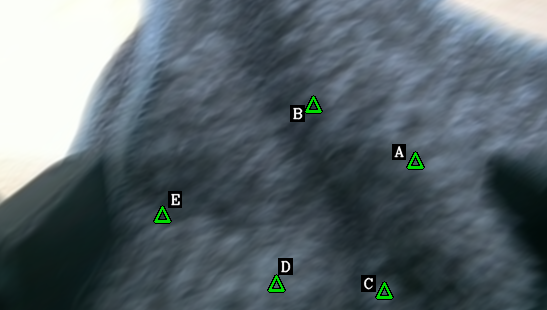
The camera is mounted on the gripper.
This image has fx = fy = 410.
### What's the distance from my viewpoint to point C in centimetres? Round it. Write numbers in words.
eight centimetres

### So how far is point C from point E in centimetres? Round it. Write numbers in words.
five centimetres

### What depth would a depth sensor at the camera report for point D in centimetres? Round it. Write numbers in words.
eight centimetres

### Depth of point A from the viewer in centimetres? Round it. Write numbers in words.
eight centimetres

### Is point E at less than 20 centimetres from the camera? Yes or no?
yes

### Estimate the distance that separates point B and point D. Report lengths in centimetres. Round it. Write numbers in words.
four centimetres

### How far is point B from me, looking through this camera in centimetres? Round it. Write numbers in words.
nine centimetres

